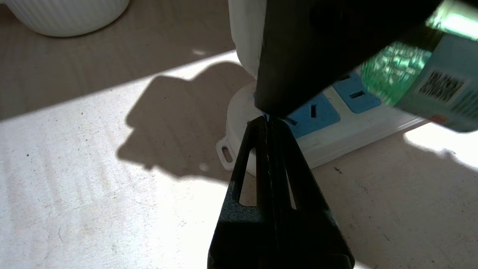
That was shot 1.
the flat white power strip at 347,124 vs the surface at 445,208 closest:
flat white power strip at 347,124
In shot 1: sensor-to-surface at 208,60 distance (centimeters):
21.9
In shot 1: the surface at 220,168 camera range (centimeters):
16.7
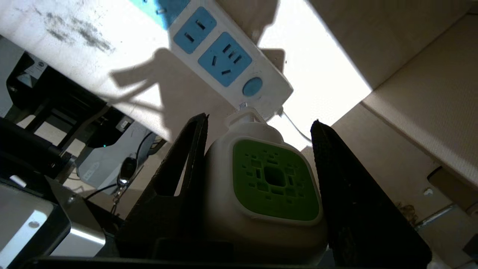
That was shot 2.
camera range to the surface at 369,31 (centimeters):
23.7
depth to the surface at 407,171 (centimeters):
155.1
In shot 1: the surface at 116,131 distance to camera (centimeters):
18.3
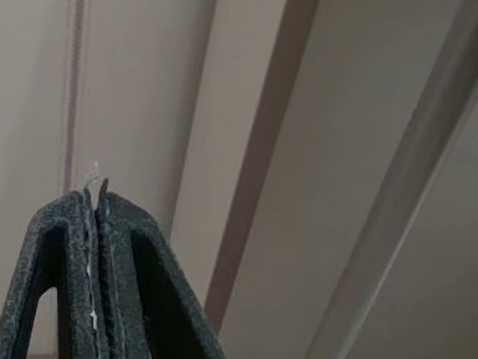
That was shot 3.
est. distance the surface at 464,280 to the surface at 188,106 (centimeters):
36.3
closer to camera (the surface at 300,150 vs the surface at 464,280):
surface at 300,150
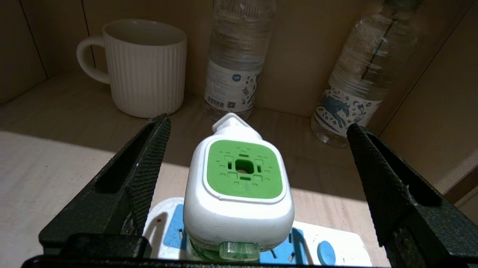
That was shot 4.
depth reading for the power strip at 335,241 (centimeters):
18.4
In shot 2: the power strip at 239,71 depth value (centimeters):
20.9
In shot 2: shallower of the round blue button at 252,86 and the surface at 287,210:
surface at 287,210
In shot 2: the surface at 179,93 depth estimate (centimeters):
24.4
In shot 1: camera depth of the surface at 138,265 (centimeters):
13.9
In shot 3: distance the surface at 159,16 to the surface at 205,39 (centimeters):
4.4
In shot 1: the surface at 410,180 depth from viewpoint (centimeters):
16.4
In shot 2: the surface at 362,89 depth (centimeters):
26.9
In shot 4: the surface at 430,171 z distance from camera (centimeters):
24.7
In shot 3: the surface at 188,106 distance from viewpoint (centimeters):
72.3
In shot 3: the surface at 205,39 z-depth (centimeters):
67.9
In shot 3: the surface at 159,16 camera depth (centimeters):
65.5
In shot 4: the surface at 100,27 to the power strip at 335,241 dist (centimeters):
38.3
